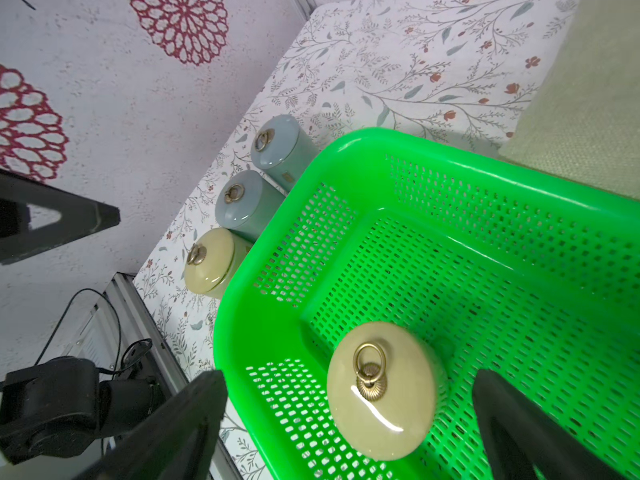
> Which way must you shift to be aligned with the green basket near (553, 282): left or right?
right
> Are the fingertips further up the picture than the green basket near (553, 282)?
nope
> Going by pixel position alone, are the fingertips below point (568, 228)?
yep
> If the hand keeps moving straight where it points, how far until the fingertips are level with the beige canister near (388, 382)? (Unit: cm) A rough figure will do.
6 centimeters
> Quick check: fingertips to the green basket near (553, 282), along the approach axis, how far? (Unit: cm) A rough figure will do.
13 centimeters
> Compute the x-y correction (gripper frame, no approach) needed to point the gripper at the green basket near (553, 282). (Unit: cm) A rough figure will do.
18 centimeters to the right, 5 centimeters down
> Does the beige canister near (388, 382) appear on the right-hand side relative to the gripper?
yep
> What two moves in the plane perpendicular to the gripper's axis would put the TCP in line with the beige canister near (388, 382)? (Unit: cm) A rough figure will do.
3 centimeters to the right, 8 centimeters down
